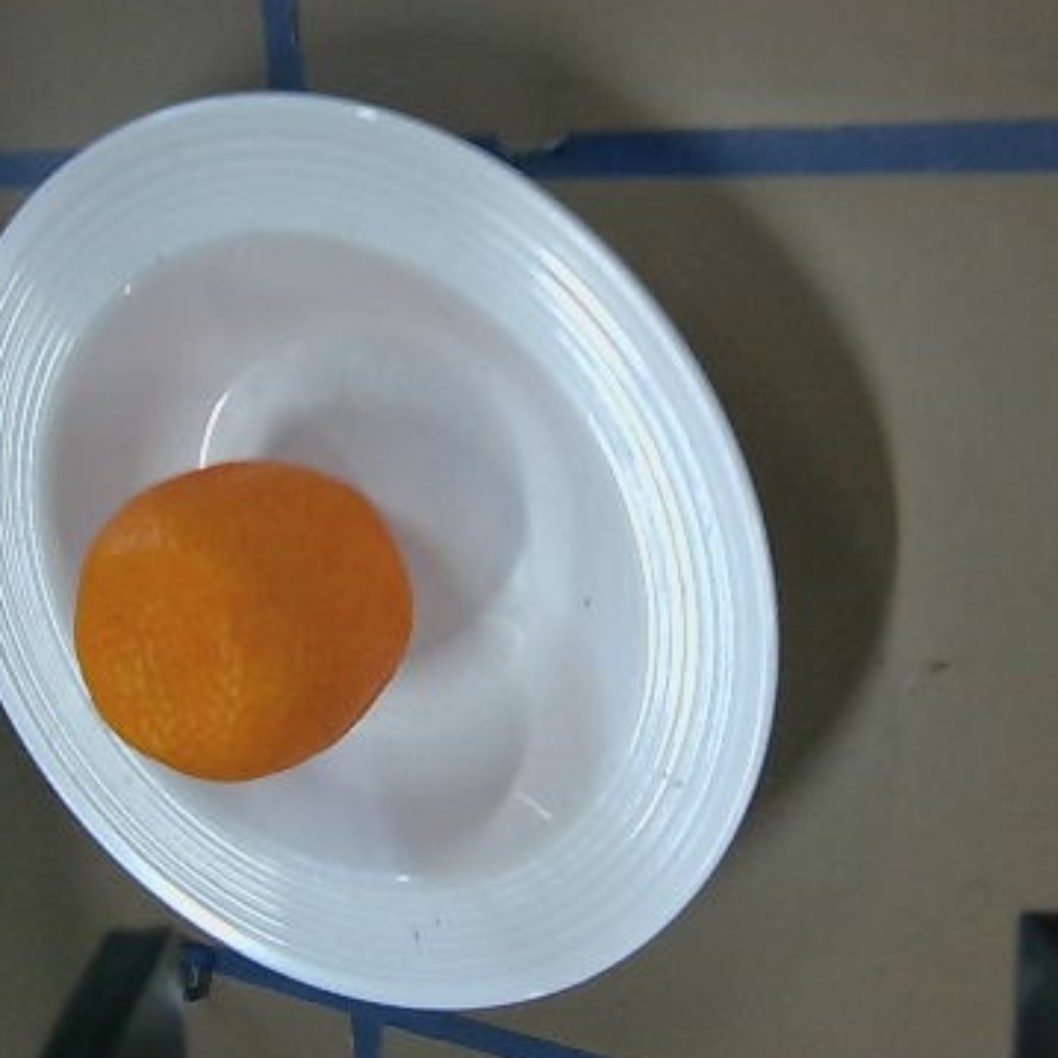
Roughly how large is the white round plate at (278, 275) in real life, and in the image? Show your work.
Actual span ≈ 22.1 cm
Edges: (101, 139), (615, 962)
Span in the image = √((615 - 101)² + (962 - 139)²) = 970 px
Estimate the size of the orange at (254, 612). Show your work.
Actual span ≈ 7.6 cm
Edges: (85, 680), (400, 555)
Span in the image = √((400 - 85)² + (680 - 555)²) = 339 px
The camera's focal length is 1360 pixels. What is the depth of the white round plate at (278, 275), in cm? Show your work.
Depth = focal length · actual span / span in the image = 1360 · 22.1 / 970 = 31.0 cm
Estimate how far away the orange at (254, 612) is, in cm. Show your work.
Depth = focal length · actual span / span in the image = 1360 · 7.6 / 339 = 30.5 cm
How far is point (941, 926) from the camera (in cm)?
30.6
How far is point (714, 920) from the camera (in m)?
0.331
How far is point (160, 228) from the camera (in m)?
0.313
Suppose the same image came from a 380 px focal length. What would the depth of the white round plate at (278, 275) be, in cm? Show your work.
Depth = focal length · actual span / span in the image = 380 · 22.1 / 970 = 8.7 cm
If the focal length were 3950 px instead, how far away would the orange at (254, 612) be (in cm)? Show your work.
Depth = focal length · actual span / span in the image = 3950 · 7.6 / 339 = 88.6 cm
